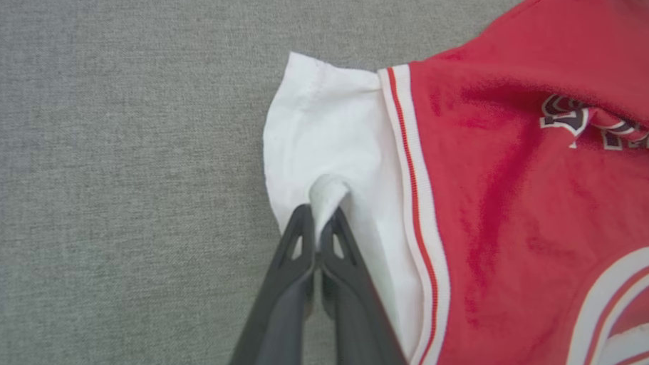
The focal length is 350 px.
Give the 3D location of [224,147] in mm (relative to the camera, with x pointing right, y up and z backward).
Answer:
(-46, 16, -157)

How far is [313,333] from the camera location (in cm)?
14.4

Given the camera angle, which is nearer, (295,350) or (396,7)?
(295,350)

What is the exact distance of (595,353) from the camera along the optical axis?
0.546ft

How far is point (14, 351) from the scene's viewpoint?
0.12 metres

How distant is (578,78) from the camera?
0.577 feet

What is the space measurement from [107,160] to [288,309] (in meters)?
0.12

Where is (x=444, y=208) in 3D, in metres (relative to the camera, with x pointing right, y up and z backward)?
(0.057, -0.013, -0.171)

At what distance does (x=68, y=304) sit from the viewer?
0.12m

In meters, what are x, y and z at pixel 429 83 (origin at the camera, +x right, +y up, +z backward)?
(0.053, 0.049, -0.178)

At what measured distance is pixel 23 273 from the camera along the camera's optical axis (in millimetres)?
124

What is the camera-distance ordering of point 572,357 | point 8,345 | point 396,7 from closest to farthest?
point 8,345, point 572,357, point 396,7

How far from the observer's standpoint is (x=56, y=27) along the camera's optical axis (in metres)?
0.16

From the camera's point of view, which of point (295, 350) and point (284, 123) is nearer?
point (295, 350)

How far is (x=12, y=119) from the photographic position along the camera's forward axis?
0.14m

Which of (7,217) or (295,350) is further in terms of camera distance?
(7,217)

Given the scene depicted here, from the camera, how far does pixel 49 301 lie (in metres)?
0.12

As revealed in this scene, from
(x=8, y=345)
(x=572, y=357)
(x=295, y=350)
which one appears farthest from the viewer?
(x=572, y=357)

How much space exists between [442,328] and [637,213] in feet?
0.46

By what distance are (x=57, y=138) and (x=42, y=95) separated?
0.02 meters

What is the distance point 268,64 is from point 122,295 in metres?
0.12

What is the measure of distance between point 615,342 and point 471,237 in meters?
0.10

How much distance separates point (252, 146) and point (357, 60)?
0.08m
